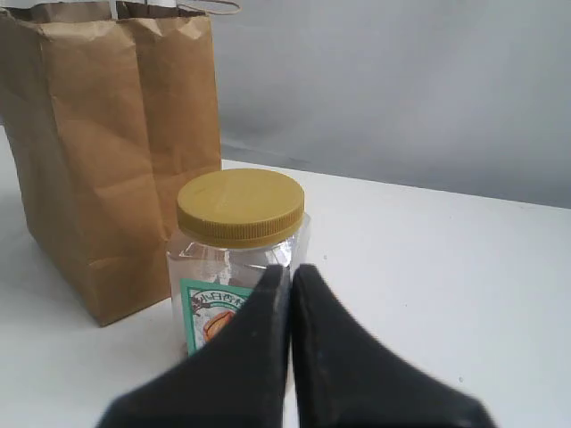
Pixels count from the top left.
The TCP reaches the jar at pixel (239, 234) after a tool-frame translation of 2.9 cm left, 5.1 cm down and 16.2 cm forward.
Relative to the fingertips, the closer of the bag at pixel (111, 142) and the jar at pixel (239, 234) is the jar.
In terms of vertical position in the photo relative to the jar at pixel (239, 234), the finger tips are further down.
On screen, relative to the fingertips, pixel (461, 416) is lower.
